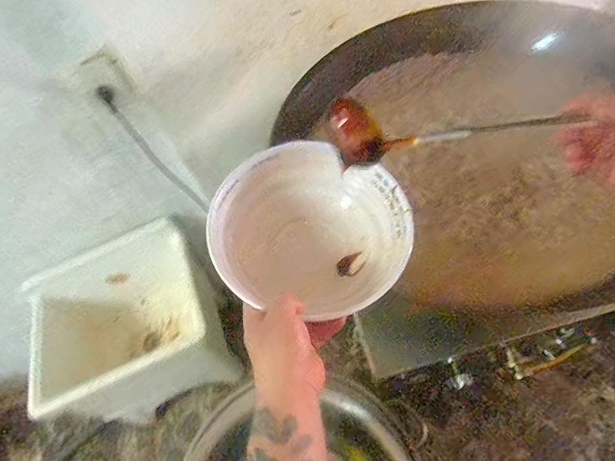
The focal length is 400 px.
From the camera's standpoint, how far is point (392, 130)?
0.808m

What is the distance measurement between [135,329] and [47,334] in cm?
26.3

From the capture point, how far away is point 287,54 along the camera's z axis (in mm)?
968

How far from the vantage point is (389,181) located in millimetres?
451

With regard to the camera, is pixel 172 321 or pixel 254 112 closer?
pixel 254 112

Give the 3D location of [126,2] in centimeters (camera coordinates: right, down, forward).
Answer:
(-37.0, -46.7, 82.8)

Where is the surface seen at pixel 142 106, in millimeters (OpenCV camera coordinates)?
(-392, -296, 964)

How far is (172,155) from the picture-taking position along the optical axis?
1.056m

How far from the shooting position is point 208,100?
101.0cm

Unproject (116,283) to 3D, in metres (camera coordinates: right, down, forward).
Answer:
(-0.650, 0.179, 1.380)

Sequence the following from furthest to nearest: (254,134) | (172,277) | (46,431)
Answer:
(46,431)
(172,277)
(254,134)

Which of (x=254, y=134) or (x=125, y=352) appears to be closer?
(x=254, y=134)

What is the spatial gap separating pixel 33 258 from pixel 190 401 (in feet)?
2.409

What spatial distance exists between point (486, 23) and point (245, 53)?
0.537 metres

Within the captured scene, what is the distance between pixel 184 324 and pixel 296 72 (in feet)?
3.157

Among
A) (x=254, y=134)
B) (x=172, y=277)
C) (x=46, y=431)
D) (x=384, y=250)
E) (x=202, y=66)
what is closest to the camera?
(x=384, y=250)

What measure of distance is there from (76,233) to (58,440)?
3.028 feet

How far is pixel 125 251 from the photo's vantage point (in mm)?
1348

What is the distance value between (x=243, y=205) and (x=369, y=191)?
0.150 meters

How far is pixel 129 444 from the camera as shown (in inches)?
58.02

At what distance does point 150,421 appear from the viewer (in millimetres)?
1493

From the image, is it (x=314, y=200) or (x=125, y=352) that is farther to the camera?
(x=125, y=352)

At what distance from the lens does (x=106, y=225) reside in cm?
129.1
